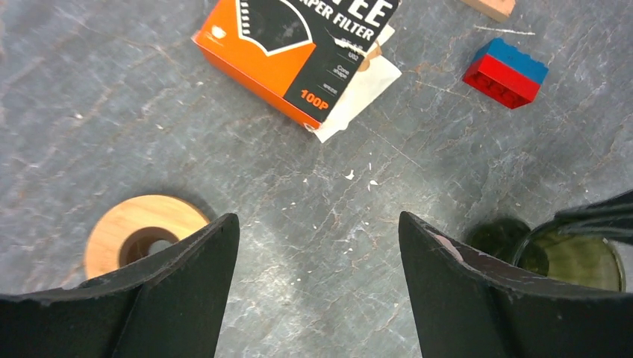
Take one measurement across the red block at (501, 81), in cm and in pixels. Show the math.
Actual size ≈ 3.3 cm
Edges: (492, 97), (510, 68)
Apparent size = sqrt((510 - 492)^2 + (97 - 68)^2) = 34 px
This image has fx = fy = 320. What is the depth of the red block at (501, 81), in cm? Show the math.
Distance = focal length * actual size / apparent size = 320 * 3.3 / 34 = 31.1 cm
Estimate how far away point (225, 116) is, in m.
0.33
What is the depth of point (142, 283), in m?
0.07
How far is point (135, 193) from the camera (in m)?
0.32
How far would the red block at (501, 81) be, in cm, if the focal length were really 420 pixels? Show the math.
Distance = focal length * actual size / apparent size = 420 * 3.3 / 34 = 40.8 cm
